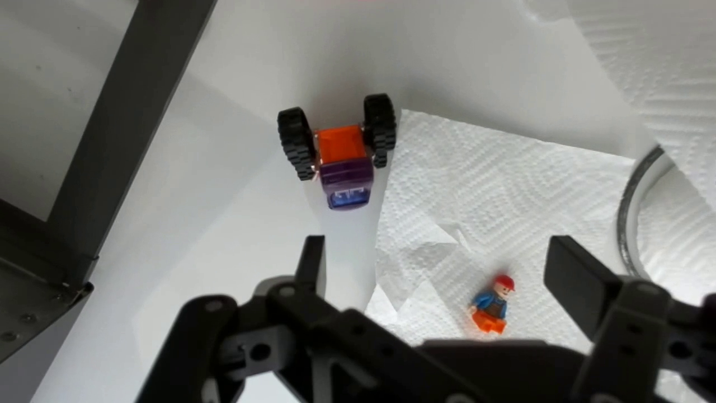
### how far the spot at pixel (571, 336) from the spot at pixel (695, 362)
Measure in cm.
about 18.0 cm

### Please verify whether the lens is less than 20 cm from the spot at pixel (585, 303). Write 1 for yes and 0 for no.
1

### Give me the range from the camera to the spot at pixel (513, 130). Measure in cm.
about 25.4 cm

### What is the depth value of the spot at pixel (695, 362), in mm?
about 113 mm

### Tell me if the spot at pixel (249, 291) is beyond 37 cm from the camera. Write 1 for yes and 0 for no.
0

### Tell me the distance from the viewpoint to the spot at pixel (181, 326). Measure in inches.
about 3.9 in

